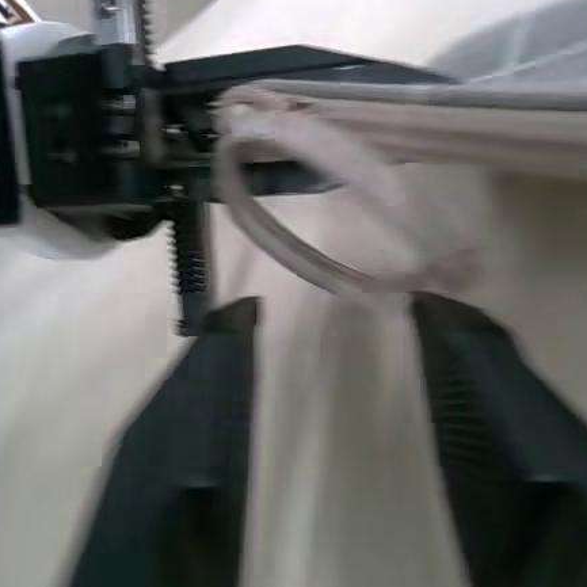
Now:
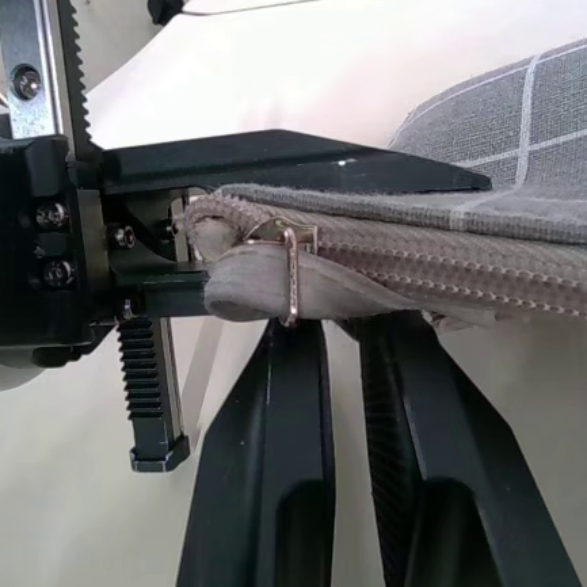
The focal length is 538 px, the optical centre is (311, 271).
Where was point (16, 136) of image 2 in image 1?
[97, 45]
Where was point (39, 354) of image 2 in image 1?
[114, 227]
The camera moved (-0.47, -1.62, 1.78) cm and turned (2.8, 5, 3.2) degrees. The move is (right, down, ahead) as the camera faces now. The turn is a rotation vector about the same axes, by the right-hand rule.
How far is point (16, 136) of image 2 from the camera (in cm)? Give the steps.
In image 1: (97, 45)
Lens distortion: small
Corrected for the turn = (97, 45) rotated by (-2.8, -5, -3.2) degrees = (33, 81)
Disparity in y = 81 - 136 = -55 px
Pixels from centre = 81 - 271 = -190 px
Depth = (focal length * move down - pixels from centre * move ahead) / disparity = (538 * (-1.62) - (-190) * 1.78) / (-55) = (-871.56 - (-338.2)) / (-55) = -533.36 / (-55) = 9.7 cm
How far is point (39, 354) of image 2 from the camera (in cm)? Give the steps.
In image 1: (114, 227)
Lens distortion: small
Corrected for the turn = (114, 227) rotated by (-2.8, -5, -3.2) degrees = (58, 265)
Disparity in y = 265 - 354 = -89 px
Pixels from centre = 265 - 271 = -6 px
Depth = (focal length * move down - pixels from centre * move ahead) / disparity = (538 * (-1.62) - (-6) * 1.78) / (-89) = (-871.56 - (-10.68)) / (-89) = -860.88 / (-89) = 9.7 cm
